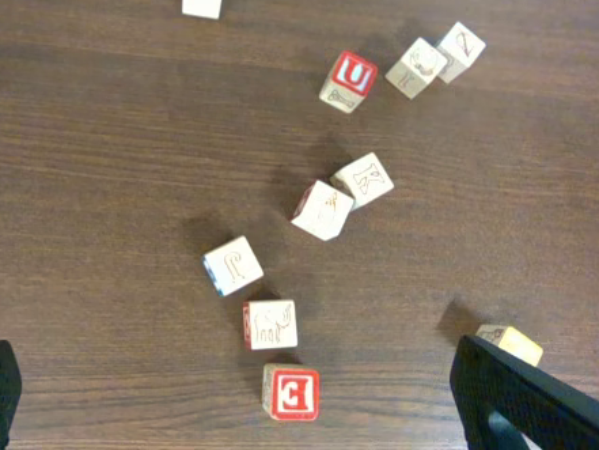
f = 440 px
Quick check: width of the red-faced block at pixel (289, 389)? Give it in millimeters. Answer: 35mm
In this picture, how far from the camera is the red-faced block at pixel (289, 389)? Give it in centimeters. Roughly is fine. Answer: 28cm
